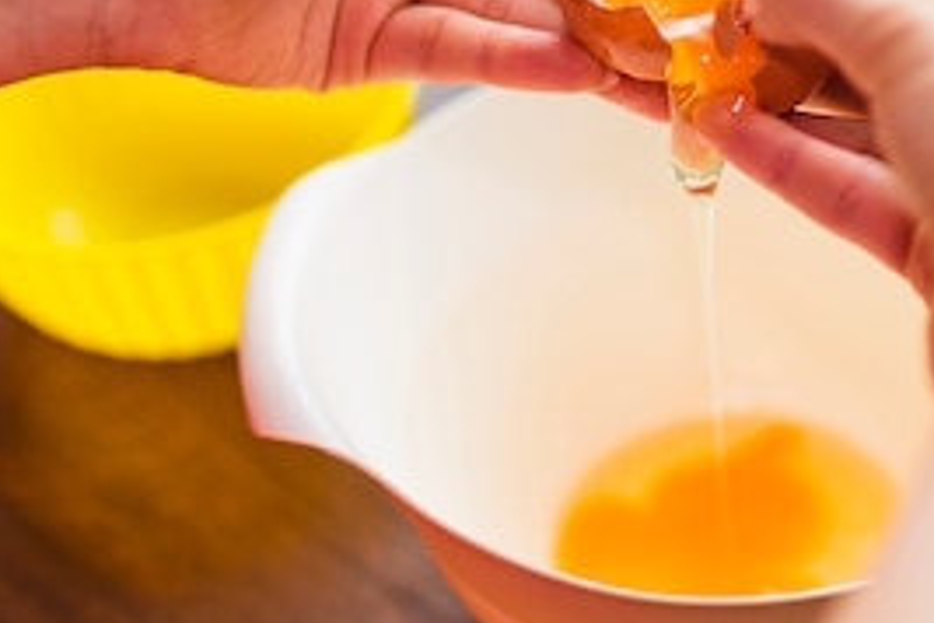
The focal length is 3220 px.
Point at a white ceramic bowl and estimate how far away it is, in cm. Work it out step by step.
Pixel: (564, 365)
Edges: (285, 197), (844, 589)
Apparent size = sqrt((844 - 285)**2 + (589 - 197)**2) = 683 px
Physical size ~ 19.8 cm
Depth = focal length * physical size / apparent size = 3220 * 19.8 / 683 = 93.3 cm
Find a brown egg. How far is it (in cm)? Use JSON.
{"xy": [641, 33], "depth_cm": 85.6}
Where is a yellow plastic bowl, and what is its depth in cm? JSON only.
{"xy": [127, 194], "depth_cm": 102.7}
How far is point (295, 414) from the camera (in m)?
0.817
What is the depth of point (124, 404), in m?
0.958
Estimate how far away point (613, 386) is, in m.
0.975
